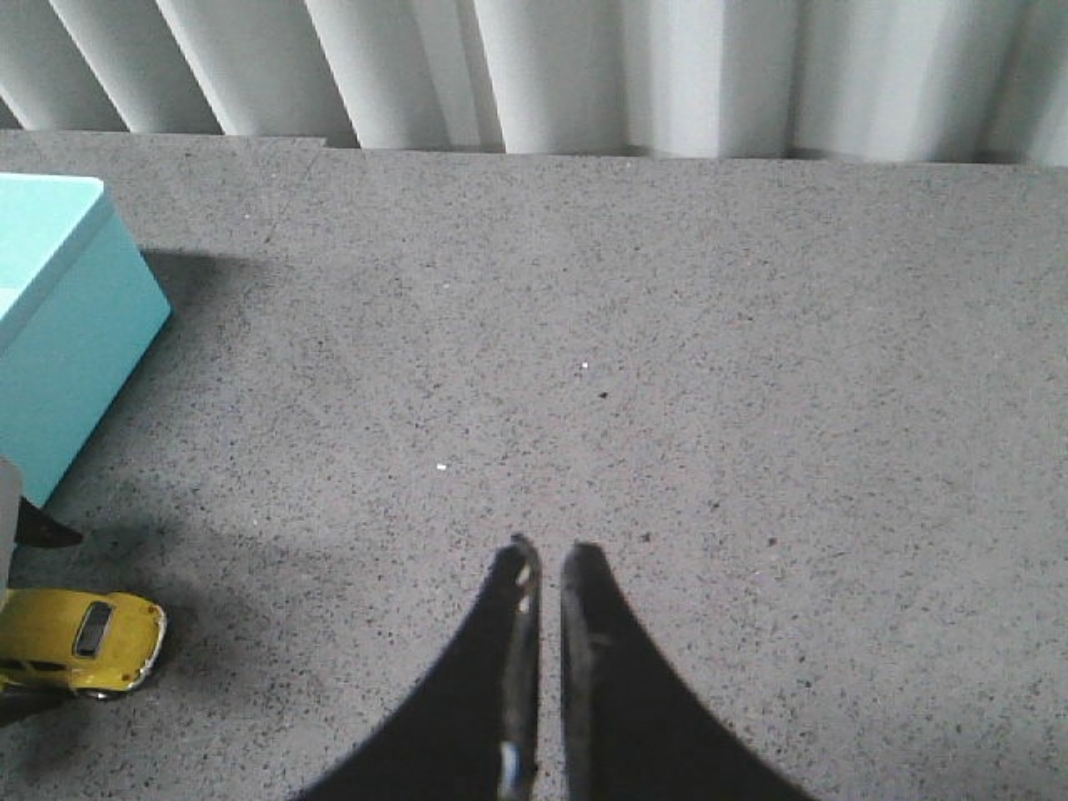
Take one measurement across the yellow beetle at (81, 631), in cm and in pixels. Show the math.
Real span ≈ 4.6 cm
Edge pixels: (78, 695), (84, 592)
Apparent span = √((84 - 78)² + (695 - 592)²) = 103 px
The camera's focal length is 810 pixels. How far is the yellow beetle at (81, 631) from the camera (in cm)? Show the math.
Depth = focal length × real span / apparent span = 810 × 4.6 / 103 = 36.2 cm
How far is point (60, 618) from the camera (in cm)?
37.7
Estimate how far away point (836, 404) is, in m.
0.436
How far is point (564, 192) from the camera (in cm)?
58.1
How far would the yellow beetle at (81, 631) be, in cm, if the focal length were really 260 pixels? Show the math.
Depth = focal length × real span / apparent span = 260 × 4.6 / 103 = 11.6 cm
